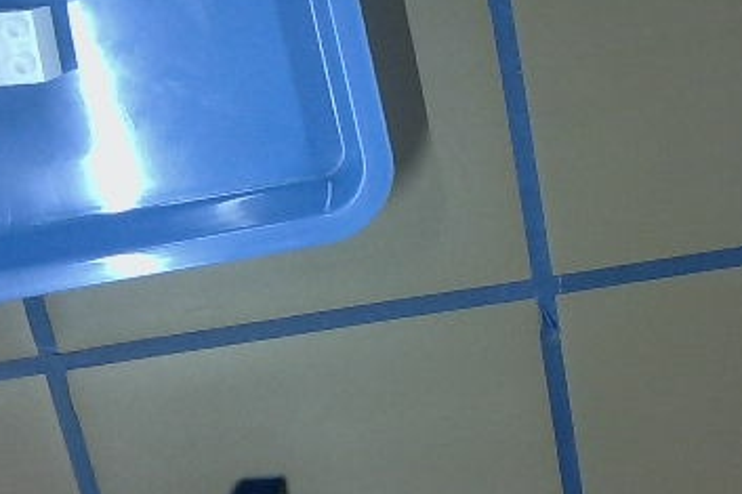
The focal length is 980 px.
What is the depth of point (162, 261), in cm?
43.6
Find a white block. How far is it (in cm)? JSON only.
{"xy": [7, 45], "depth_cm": 42.3}
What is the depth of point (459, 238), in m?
0.470
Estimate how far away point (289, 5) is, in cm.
44.1
